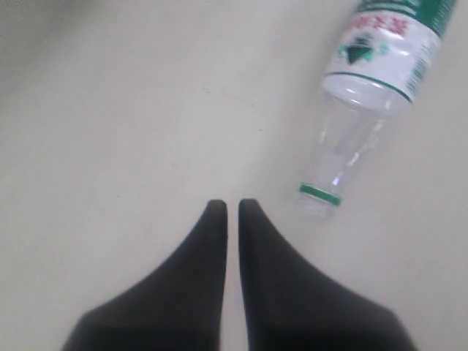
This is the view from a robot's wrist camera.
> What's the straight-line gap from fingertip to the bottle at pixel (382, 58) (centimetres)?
That's about 20.6 centimetres.
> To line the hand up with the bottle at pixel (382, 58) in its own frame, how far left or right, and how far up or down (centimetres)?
It's 10.7 centimetres right and 4.8 centimetres up.
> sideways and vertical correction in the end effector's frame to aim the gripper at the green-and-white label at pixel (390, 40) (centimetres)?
Go 11.2 centimetres right and 6.0 centimetres up.
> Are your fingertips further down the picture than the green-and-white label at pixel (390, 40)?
Yes.
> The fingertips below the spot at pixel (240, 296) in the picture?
No.
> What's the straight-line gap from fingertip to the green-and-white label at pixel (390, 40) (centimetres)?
That's about 21.6 centimetres.
